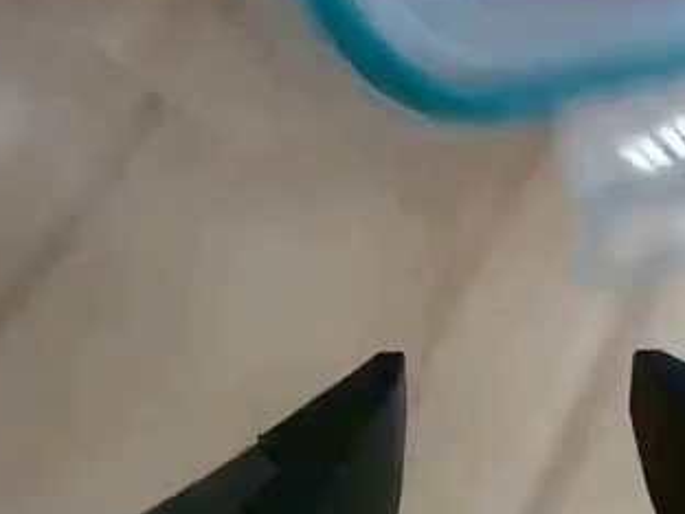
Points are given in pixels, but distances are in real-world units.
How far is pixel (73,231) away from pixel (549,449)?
around 11.4 centimeters
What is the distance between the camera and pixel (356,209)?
around 14.5 centimeters
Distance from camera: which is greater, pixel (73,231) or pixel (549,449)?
pixel (549,449)
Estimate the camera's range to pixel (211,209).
around 13.4 centimeters
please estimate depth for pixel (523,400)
around 16.2 centimeters
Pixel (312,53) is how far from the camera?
around 14.1 centimeters
